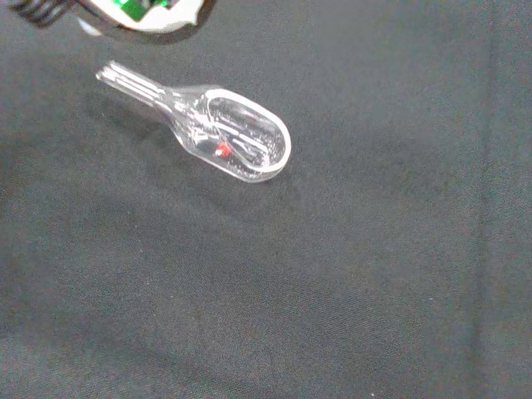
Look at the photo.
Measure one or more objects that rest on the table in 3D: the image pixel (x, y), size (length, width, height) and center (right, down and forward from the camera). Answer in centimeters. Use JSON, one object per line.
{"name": "clear glass weighing funnel", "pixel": [233, 133], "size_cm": [10.9, 3.6, 1.7], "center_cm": [-3.8, -4.5, 26.1]}

